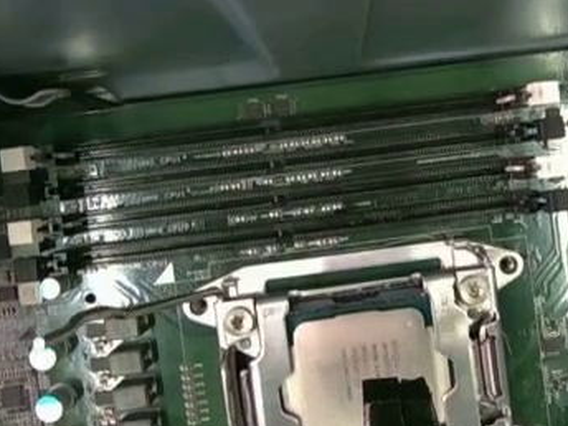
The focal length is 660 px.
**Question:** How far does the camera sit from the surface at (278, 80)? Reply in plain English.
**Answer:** Measured from the camera, the surface at (278, 80) is 0.19 m away.

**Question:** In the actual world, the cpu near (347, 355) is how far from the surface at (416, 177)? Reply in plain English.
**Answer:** In the real scene, the cpu near (347, 355) and the surface at (416, 177) are separated by 0.06 m, point to point.

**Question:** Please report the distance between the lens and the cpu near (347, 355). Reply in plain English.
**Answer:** Judging by eye, the cpu near (347, 355) is 0.19 m from the camera.

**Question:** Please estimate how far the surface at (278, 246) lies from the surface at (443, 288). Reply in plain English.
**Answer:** The surface at (278, 246) and the surface at (443, 288) are 0.05 m apart.

